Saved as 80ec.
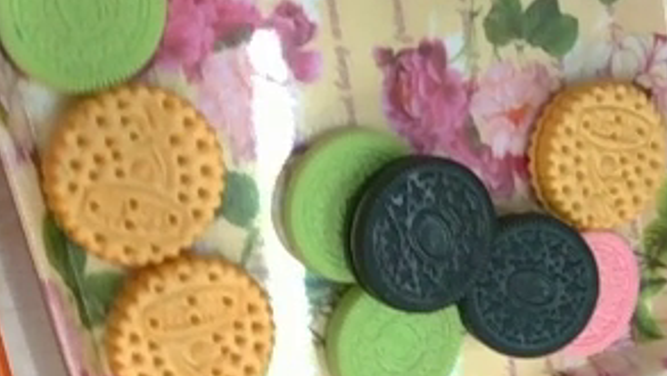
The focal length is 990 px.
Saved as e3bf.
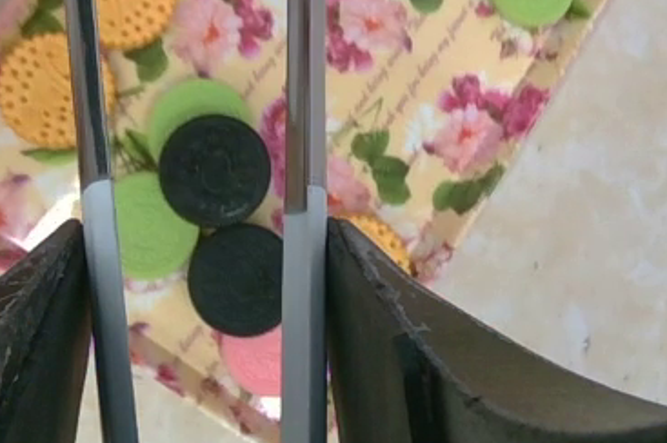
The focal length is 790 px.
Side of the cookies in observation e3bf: left.
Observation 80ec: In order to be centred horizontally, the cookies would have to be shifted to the right.
